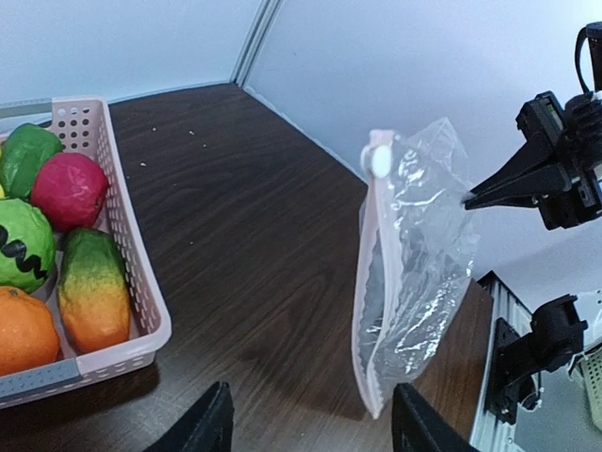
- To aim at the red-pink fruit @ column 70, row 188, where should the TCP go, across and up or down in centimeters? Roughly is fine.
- Left by 21 cm, up by 3 cm
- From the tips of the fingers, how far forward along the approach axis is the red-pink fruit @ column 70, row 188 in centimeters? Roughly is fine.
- 15 cm
